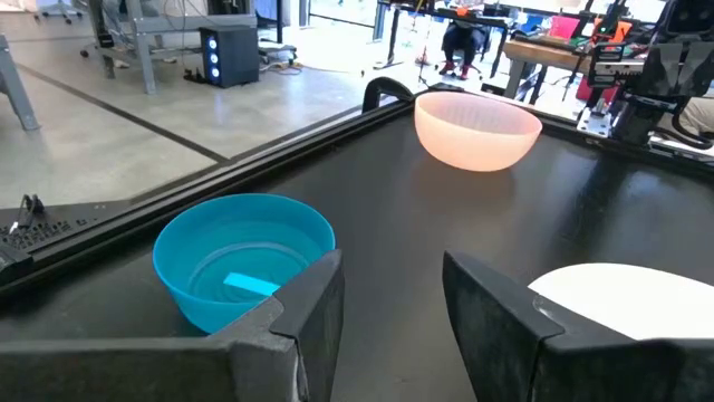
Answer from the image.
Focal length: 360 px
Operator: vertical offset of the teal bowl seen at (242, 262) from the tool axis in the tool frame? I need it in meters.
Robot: Down: 0.093 m
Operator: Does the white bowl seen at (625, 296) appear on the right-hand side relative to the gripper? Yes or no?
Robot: Yes
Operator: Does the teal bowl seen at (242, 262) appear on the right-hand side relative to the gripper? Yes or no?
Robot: No
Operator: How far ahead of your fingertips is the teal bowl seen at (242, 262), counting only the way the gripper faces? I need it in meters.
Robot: 0.169 m
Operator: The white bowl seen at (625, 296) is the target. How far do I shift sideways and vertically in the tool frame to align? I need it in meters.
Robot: Right: 0.136 m, down: 0.060 m
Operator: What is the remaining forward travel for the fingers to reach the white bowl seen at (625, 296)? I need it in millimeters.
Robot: 72 mm
